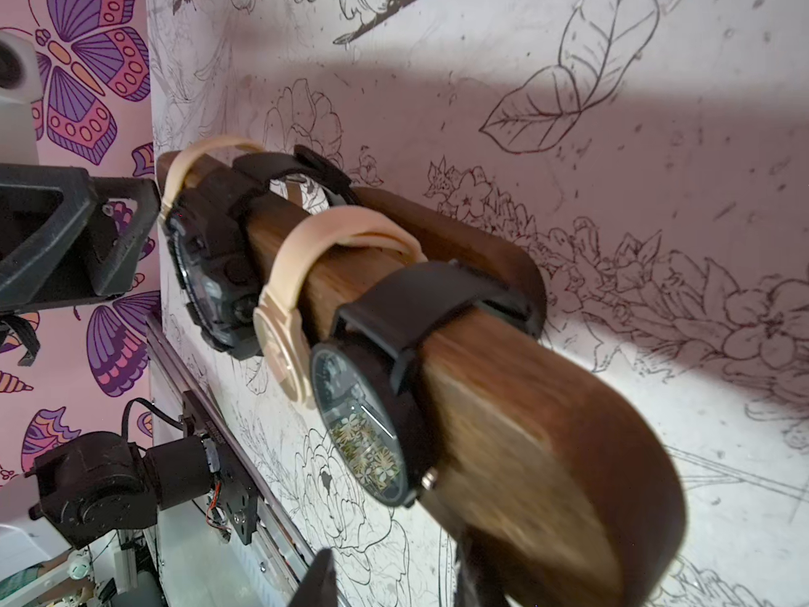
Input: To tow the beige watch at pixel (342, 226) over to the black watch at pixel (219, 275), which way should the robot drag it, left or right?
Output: Left
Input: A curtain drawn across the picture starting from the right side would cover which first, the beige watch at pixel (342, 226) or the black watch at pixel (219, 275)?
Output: The beige watch
